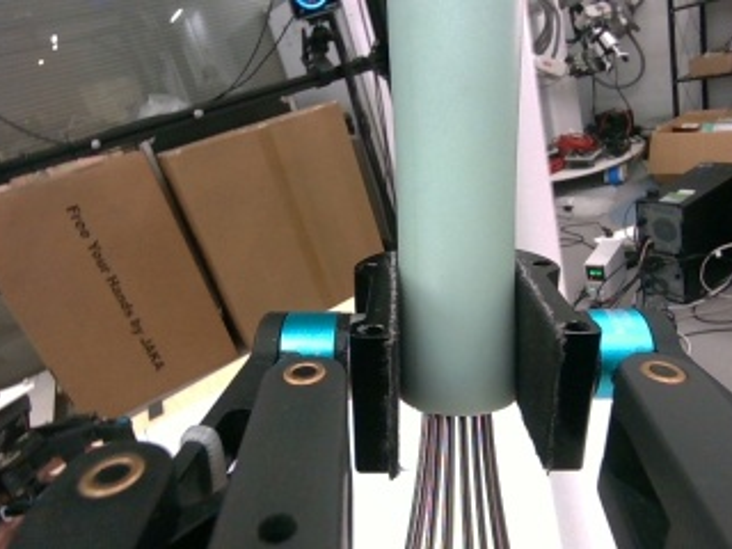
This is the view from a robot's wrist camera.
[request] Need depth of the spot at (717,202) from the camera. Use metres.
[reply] 1.51 m
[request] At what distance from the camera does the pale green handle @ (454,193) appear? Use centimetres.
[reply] 8 cm
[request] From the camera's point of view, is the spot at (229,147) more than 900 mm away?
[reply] Yes
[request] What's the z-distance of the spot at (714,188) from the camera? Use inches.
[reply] 59 in
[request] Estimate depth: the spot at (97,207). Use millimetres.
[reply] 1865 mm
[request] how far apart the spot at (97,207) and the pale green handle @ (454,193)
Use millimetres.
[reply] 2049 mm
